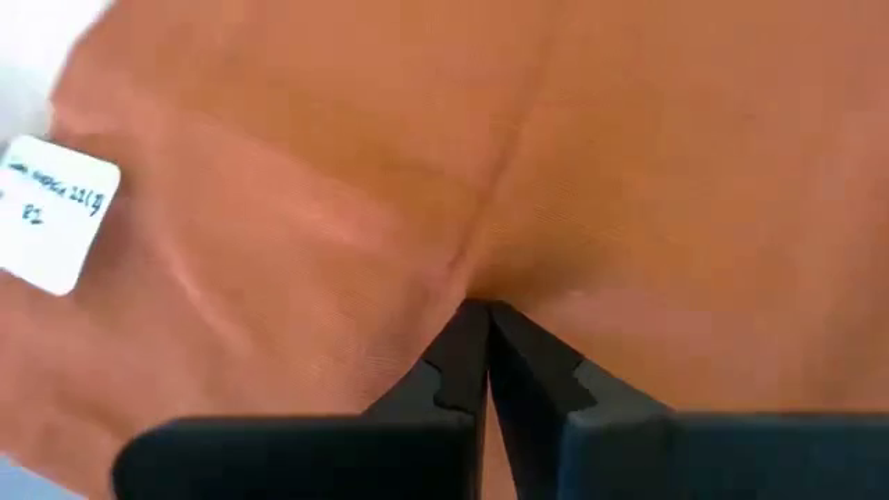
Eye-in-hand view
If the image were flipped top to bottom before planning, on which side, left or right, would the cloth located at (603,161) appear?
Right.
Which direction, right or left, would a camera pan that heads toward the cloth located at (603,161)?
Right.
